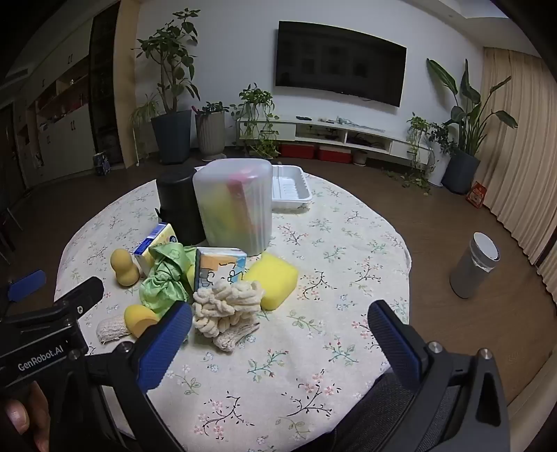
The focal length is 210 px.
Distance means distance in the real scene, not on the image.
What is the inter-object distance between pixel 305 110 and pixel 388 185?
3.616 ft

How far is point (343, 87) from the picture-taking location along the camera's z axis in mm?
1639

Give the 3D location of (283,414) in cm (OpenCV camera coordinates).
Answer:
(0.4, 16.5, 15.4)

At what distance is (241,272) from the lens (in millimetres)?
229

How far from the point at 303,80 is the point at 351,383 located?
2253mm

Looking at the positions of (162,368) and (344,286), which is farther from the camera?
(344,286)

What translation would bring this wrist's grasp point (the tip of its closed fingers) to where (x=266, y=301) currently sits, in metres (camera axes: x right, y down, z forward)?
(-0.016, 0.033, 0.110)

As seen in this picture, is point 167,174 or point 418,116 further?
point 418,116

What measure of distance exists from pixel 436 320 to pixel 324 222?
0.797 meters

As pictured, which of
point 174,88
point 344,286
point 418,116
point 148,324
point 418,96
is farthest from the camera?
point 418,116

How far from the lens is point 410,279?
912 mm

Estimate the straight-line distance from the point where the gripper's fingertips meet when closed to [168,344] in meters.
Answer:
0.073

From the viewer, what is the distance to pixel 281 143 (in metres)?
1.913

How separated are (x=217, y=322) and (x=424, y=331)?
88.9cm

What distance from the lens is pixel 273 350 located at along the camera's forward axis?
211 millimetres

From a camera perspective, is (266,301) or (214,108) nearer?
(266,301)

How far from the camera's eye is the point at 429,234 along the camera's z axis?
1.197 m

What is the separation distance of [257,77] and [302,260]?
2.116 m

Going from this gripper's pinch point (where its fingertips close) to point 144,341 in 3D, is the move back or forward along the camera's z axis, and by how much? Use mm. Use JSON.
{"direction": "back", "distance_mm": 62}

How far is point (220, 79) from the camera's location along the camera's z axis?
1.613 meters

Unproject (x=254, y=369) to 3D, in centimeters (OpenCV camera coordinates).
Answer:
(-2.5, 13.3, 19.2)

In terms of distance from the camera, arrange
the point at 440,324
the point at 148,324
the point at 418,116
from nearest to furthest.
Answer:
the point at 148,324
the point at 440,324
the point at 418,116

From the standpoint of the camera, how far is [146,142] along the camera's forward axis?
195.8 cm

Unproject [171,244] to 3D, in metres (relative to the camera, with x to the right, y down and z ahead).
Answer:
(-0.127, 0.003, 0.231)

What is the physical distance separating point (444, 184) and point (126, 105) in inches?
150.68

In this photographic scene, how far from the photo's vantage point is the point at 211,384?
0.173 m

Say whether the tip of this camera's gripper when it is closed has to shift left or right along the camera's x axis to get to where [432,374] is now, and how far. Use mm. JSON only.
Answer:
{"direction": "right", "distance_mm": 52}
